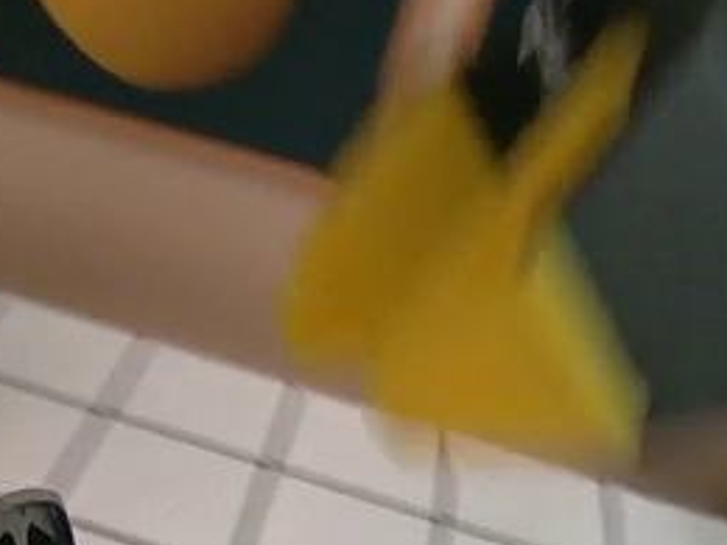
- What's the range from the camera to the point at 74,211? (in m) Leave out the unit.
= 0.755
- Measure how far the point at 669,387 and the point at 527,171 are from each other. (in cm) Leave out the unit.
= 3.8
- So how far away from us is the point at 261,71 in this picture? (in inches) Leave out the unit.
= 28.0
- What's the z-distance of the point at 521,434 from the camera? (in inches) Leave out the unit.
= 6.6
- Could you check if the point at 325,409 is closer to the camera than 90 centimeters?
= yes
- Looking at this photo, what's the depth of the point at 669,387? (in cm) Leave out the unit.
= 16.4
